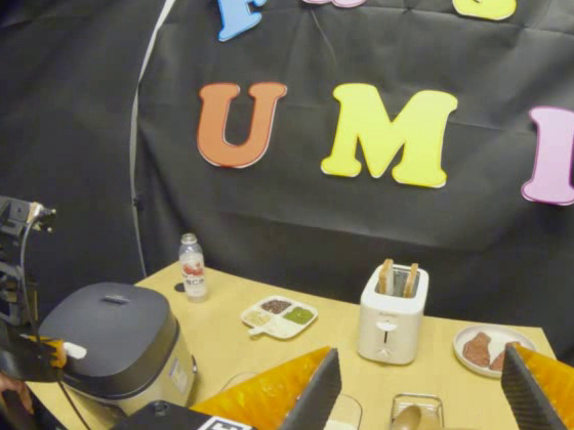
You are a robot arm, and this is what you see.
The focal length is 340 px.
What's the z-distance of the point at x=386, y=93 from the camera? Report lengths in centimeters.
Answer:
Close to 86 cm.
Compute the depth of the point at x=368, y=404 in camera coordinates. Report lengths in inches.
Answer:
19 in or so.
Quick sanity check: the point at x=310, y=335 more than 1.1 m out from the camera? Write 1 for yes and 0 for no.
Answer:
0
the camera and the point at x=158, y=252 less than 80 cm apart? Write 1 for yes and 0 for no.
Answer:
0
